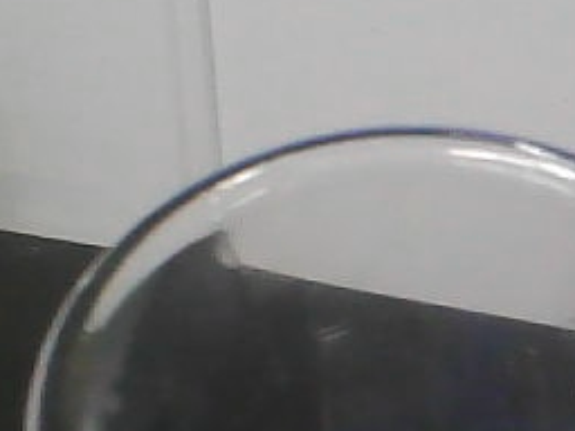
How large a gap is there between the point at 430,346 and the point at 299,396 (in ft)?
0.050

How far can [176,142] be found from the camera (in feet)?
3.458

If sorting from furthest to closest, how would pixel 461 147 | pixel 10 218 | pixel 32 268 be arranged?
pixel 10 218 > pixel 32 268 > pixel 461 147

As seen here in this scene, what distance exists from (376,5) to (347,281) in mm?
806

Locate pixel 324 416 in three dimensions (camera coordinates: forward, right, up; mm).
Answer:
(122, 4, -22)

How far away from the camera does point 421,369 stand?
4.84 inches

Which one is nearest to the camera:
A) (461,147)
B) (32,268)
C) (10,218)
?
(461,147)

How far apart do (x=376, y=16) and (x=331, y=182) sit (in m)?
0.810

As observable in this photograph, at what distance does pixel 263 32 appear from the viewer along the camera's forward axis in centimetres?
96.7

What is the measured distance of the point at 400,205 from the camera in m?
0.119

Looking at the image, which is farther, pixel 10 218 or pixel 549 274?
pixel 10 218

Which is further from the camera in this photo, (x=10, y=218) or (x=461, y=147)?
(x=10, y=218)

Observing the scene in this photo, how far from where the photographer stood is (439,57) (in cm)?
89.4

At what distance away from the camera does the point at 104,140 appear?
1095 millimetres

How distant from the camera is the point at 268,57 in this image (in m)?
0.973

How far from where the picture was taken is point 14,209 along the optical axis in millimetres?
1186

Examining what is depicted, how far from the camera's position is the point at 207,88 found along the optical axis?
1.014m

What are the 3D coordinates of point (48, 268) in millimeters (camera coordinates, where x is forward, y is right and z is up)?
(1097, -225, -49)

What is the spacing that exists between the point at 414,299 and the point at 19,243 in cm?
106.8

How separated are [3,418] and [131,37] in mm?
369

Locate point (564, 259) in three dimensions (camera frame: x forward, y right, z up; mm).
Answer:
(116, 29, -5)
